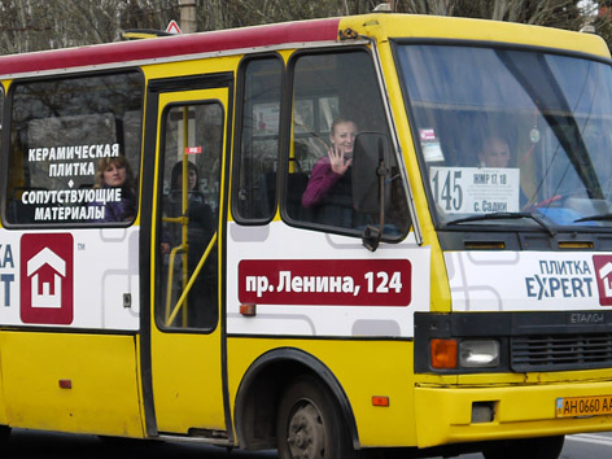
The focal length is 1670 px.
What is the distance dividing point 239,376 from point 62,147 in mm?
2412

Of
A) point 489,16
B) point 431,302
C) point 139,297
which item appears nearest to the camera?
point 431,302

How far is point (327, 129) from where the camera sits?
9468 mm

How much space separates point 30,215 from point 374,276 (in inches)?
129

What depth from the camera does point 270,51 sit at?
976cm

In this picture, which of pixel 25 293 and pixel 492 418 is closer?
pixel 492 418

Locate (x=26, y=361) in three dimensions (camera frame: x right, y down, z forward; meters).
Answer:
(-1.88, 0.88, 11.28)

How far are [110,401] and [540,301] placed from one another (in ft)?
9.83

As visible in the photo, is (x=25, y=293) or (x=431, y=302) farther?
(x=25, y=293)

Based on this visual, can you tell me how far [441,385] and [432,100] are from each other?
62.8 inches

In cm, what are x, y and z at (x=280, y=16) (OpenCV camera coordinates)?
(-53, -444, 3460)

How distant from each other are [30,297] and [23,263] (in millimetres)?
241

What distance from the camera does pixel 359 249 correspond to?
9.10 m

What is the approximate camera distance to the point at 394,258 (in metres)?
8.94

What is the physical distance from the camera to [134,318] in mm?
10439

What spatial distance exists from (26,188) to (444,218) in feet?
12.1

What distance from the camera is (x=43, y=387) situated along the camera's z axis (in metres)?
11.1

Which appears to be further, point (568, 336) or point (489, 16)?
point (489, 16)

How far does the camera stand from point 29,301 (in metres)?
11.3

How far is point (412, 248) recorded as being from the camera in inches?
350

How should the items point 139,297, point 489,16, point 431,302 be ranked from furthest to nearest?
point 489,16 > point 139,297 > point 431,302

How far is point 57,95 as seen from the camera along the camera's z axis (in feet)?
37.2

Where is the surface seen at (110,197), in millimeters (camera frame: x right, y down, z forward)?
(-1252, -204, 10720)
